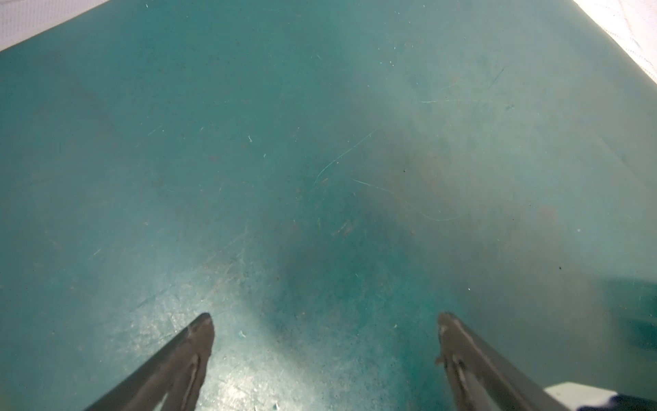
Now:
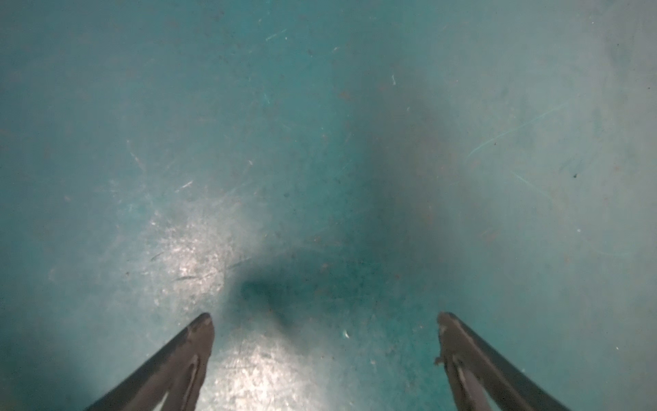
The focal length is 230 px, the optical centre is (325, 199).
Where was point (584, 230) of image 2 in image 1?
[421, 207]
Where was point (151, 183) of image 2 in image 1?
[68, 257]
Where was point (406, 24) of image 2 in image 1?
[253, 100]
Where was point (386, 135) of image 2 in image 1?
[250, 178]
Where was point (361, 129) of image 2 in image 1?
[230, 179]
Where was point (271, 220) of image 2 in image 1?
[168, 261]
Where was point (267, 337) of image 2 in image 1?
hidden
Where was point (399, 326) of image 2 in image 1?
[285, 316]
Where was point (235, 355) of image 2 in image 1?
hidden
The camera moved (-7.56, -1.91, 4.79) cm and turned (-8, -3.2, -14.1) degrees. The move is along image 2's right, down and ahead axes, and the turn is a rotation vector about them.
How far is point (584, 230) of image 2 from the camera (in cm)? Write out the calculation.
Same point in image 1: (421, 207)
Lens distortion: small
With the camera's turn undone = (421, 207) rotated by (8, 3.2, 14.1) degrees = (435, 200)
Shift in x = 435 − 584 = -149 px
Pixels from centre = 435 − 325 = 110 px
Depth = (focal length × move right − pixels from centre × move ahead) ÷ shift = (230 × (-7.56) − 110 × 4.79) ÷ (-149) = (-1738.8 − 526.9) ÷ (-149) = -2265.7 ÷ (-149) = 15.2 cm
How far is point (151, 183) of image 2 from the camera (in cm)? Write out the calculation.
Same point in image 1: (68, 257)
Lens distortion: small
With the camera's turn undone = (68, 257) rotated by (8, 3.2, 14.1) degrees = (94, 164)
Shift in x = 94 − 151 = -57 px
Pixels from centre = 94 − 325 = -231 px
Depth = (focal length × move right − pixels from centre × move ahead) ÷ shift = (230 × (-7.56) − (-231) × 4.79) ÷ (-57) = (-1738.8 − (-1106.49)) ÷ (-57) = -632.31 ÷ (-57) = 11.1 cm
